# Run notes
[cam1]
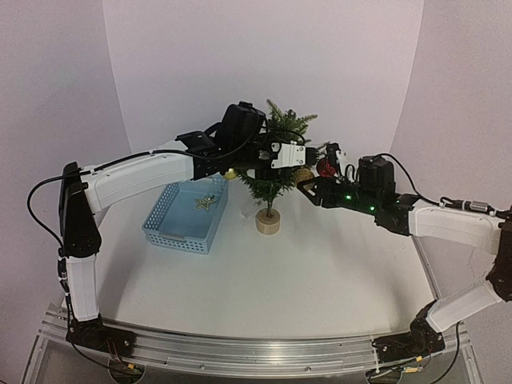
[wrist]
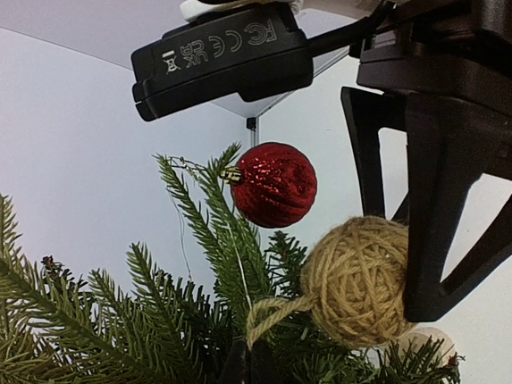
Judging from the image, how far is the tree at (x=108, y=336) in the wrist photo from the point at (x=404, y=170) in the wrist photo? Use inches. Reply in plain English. The tree at (x=108, y=336) in the wrist photo and the point at (x=404, y=170) in the wrist photo are 15.4 inches apart.
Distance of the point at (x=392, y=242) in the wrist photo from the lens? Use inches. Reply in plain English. The distance between the lens and the point at (x=392, y=242) in the wrist photo is 3.8 inches.
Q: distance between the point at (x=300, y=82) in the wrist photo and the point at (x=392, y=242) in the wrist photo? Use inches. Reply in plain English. A string stretched from the point at (x=300, y=82) in the wrist photo to the point at (x=392, y=242) in the wrist photo would measure 2.4 inches.
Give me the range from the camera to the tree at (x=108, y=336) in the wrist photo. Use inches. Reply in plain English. The camera's distance to the tree at (x=108, y=336) in the wrist photo comes out to 3.8 inches.
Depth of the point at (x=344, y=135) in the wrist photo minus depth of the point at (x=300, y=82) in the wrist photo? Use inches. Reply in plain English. The additional distance from the camera to the point at (x=344, y=135) in the wrist photo, beyond the point at (x=300, y=82) in the wrist photo, is 15.8 inches.
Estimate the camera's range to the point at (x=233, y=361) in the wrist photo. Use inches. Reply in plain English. The point at (x=233, y=361) in the wrist photo is at a depth of 3.0 inches.
